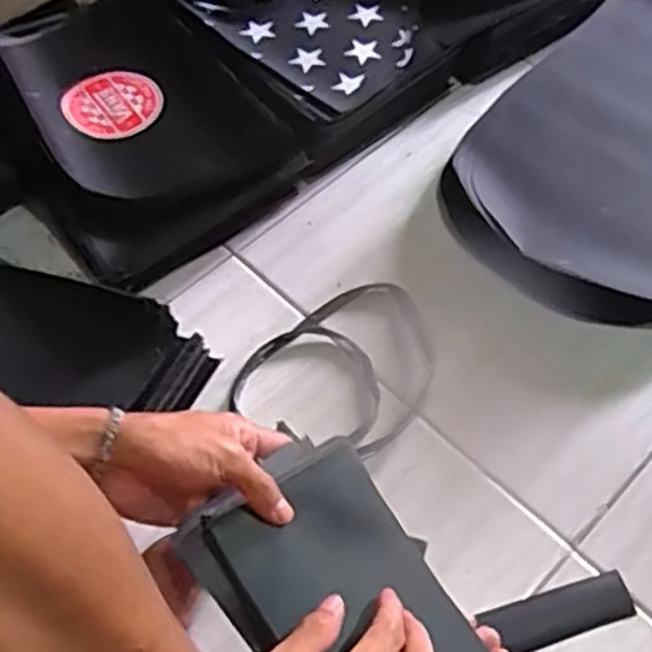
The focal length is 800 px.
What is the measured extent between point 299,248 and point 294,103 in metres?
0.140

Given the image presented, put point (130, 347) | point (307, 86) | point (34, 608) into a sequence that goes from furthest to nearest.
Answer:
1. point (307, 86)
2. point (130, 347)
3. point (34, 608)

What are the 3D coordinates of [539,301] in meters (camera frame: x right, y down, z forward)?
(0.189, -0.021, 0.692)

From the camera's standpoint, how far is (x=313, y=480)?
516mm

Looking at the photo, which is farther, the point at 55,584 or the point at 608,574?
the point at 608,574

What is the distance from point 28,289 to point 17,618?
43.9 centimetres

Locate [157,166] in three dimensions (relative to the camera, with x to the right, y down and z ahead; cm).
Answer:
(-15.5, -14.9, 76.3)

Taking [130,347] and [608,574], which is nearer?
[608,574]

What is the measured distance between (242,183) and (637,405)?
0.401m

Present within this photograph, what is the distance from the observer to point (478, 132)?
0.781 meters

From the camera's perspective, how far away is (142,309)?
2.122 ft

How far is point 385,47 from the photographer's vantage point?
82.1 cm

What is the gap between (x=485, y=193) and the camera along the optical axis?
738 millimetres

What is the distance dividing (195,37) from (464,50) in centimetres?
27.7

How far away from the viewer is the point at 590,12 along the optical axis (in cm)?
86.5

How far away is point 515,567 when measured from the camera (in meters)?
0.583

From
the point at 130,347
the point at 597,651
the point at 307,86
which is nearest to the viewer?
the point at 597,651

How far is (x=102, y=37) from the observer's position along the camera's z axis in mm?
856

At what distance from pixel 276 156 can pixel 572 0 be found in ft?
1.296

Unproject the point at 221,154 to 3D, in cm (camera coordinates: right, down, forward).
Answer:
(-9.5, -15.8, 74.8)

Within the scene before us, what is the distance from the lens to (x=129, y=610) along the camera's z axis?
0.320m

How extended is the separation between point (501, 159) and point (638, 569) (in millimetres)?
389

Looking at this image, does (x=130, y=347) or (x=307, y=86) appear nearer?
(x=130, y=347)
